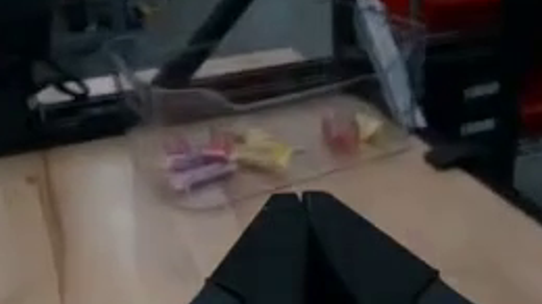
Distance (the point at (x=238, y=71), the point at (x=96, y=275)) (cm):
36.5
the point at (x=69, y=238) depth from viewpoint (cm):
50.6
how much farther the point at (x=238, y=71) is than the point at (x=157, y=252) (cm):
28.5
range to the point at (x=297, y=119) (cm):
68.1
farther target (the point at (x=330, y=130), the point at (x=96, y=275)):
point at (x=330, y=130)
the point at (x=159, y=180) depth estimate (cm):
57.1
